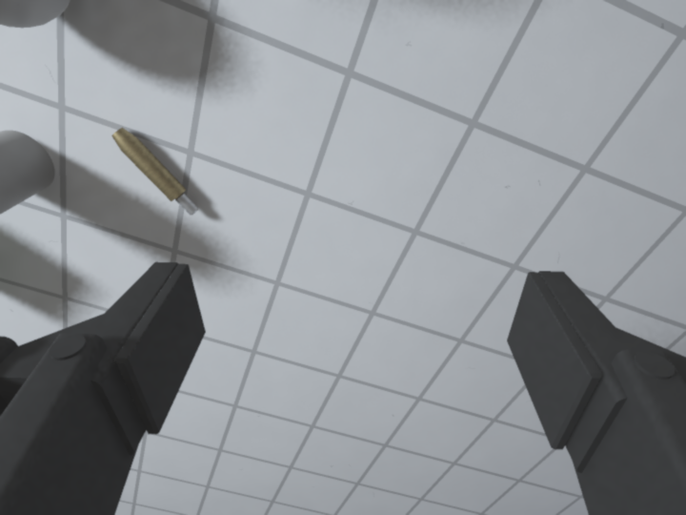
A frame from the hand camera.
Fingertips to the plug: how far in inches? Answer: 5.6 inches
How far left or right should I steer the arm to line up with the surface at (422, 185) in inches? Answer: 1.2 inches to the right
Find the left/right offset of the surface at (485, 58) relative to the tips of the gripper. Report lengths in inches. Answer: 2.0 inches to the right
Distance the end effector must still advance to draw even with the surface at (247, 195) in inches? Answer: 4.5 inches
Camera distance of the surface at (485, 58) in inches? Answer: 6.4 inches
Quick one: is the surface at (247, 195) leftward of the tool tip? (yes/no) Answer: yes
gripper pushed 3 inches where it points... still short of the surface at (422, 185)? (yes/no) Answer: yes
